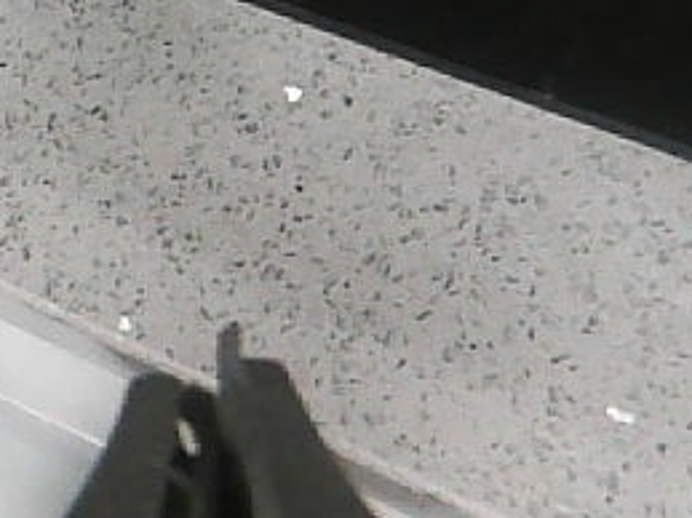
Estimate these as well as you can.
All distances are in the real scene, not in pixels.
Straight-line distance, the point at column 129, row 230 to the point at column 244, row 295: 0.03 m.
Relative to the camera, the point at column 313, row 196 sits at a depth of 0.29 m.
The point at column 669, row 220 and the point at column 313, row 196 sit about 0.07 m from each other.
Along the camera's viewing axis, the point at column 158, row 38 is 0.30 m out.
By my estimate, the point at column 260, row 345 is 0.28 m from the camera.
